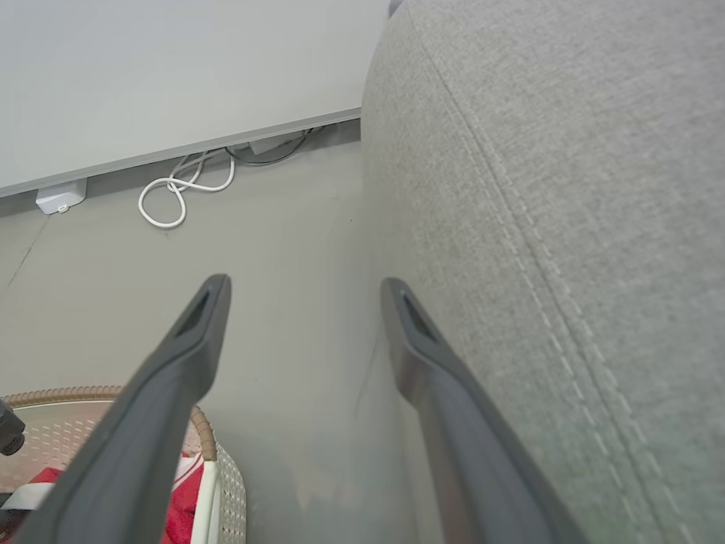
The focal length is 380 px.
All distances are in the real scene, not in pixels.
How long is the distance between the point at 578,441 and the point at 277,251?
1.708 feet

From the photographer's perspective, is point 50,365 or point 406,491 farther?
point 50,365

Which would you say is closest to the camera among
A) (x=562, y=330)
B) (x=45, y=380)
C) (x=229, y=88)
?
(x=562, y=330)

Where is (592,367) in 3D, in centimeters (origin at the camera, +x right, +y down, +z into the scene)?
(5.8, 2.4, 10.3)

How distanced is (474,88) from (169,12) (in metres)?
0.523

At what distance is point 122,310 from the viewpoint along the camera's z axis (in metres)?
0.535

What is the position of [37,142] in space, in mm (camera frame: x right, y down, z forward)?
(-572, -231, 584)

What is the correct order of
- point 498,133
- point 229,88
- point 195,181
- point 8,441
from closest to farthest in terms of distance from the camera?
point 498,133, point 8,441, point 229,88, point 195,181

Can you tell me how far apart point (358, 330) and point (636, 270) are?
15.62 inches

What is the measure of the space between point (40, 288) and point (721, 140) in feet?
2.622

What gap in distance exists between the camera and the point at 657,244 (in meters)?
0.107

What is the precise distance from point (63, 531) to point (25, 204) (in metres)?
0.986

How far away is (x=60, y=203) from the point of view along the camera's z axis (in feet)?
2.264

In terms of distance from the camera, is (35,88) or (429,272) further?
(35,88)

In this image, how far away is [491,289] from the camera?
13.3 centimetres

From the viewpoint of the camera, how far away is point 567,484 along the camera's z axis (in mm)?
98

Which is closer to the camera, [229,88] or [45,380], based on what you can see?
[45,380]

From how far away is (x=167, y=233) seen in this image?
0.625m

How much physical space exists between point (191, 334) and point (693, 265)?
4.81 inches

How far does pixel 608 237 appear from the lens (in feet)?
0.376

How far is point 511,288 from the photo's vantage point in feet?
0.416

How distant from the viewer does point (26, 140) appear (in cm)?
57.7

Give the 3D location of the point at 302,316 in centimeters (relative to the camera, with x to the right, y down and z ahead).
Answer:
(-8.2, 6.0, 50.7)
